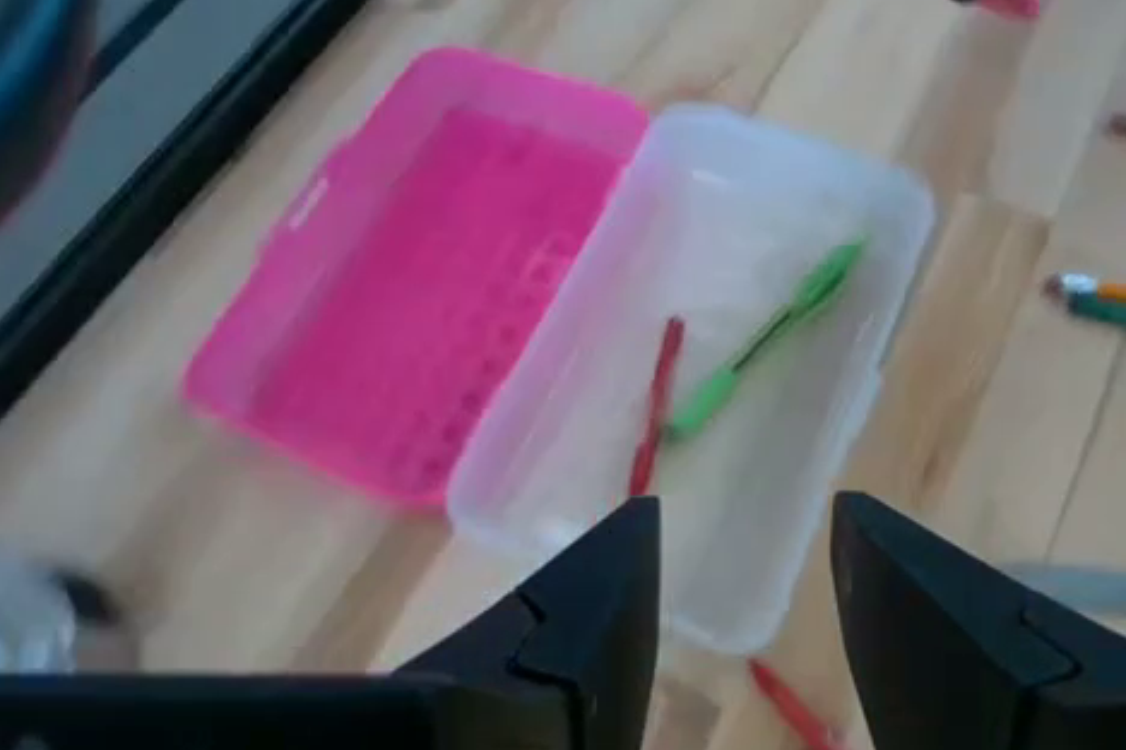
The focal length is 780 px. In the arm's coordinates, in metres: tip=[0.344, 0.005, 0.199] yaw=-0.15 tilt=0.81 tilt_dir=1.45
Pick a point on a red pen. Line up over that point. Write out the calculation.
Red pen: at (783, 698)
Spot straight below the gripper: (725, 692)
Error right in the image ≈ 0.022 m
Error up in the image ≈ -0.003 m
Image right, in the arm's axes = (cos(yaw), sin(yaw)) = (cos(-0.15), sin(-0.15)) = (0.989, -0.149)
Image up, in the arm's axes = (-sin(yaw), cos(yaw)) = (0.149, 0.989)
Move = error right × image right + error up × image up = 0.022 × (0.989, -0.149) + (-0.003) × (0.149, 0.989) = (0.021, -0.006) m
New position = tip + move = (0.344, 0.005) + (0.021, -0.006) = (0.365, -0.001) m
Distance to move = √(0.021² + (-0.006)²) = 0.022 m
Lined up to begin with (within 0.02 m)? 0.022 ≥ 0.02, so no
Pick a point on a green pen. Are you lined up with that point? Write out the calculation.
Green pen: at (821, 284)
Spot straight below the gripper: (725, 692)
Error right in the image ≈ 0.046 m
Error up in the image ≈ 0.169 m
Image right, in the arm's axes = (cos(yaw), sin(yaw)) = (cos(-0.15), sin(-0.15)) = (0.989, -0.149)
Image up, in the arm's axes = (-sin(yaw), cos(yaw)) = (0.149, 0.989)
Move = error right × image right + error up × image up = 0.046 × (0.989, -0.149) + 0.169 × (0.149, 0.989) = (0.071, 0.160) m
New position = tip + move = (0.344, 0.005) + (0.071, 0.160) = (0.415, 0.165) m
Distance to move = √(0.071² + 0.160²) = 0.175 m
Lined up (within 0.02 m)? 0.175 ≥ 0.02, so no
